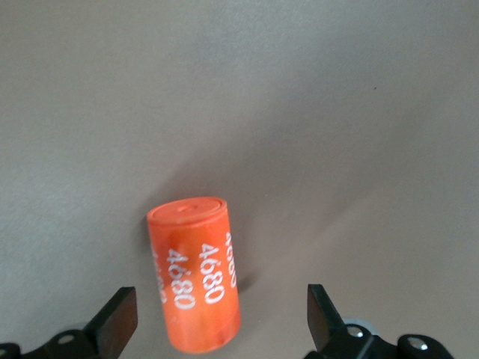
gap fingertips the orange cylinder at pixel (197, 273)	2.1 cm
